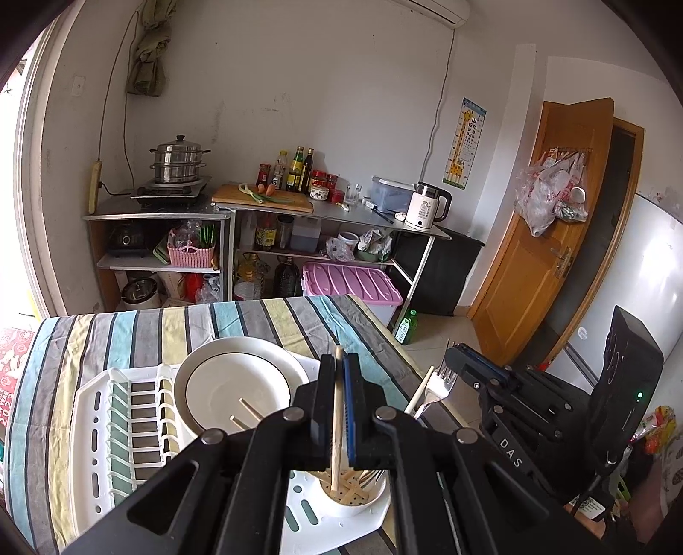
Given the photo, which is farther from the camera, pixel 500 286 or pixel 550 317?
pixel 500 286

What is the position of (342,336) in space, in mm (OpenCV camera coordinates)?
(10, 79, 486)

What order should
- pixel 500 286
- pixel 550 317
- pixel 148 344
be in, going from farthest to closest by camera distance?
pixel 500 286
pixel 550 317
pixel 148 344

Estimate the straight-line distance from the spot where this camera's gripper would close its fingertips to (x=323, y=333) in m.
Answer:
0.355

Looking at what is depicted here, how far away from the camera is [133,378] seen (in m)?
0.278

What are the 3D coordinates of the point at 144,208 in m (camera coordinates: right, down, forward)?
(-0.813, -0.357, 0.847)

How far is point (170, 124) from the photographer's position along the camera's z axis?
98.5 cm

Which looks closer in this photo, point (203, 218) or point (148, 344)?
point (148, 344)

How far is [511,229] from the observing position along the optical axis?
5.376 feet

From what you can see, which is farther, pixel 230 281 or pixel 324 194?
pixel 324 194

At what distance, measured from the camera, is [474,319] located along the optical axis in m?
2.005

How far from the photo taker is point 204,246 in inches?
40.67

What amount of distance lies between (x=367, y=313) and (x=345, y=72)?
139.8cm

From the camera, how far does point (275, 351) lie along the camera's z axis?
0.311m

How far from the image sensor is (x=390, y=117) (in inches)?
51.05

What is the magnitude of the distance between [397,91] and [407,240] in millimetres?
975

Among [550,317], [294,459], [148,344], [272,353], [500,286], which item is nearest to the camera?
[294,459]

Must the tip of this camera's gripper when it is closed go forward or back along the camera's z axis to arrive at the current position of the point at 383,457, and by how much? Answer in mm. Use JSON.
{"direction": "back", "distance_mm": 66}

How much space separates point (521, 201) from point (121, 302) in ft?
7.906

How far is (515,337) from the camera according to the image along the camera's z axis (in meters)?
1.341

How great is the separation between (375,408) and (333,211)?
3.872 ft

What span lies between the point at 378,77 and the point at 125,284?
185.3cm

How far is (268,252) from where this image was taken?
141.3cm

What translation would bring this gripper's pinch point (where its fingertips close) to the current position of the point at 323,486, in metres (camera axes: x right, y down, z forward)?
(-0.012, 0.141, 0.062)

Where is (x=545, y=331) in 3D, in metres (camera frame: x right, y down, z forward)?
(1.347, 0.242, 1.298)

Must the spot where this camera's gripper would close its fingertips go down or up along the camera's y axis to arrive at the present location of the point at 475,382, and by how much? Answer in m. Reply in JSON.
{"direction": "down", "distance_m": 0.027}

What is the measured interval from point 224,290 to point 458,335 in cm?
163.6
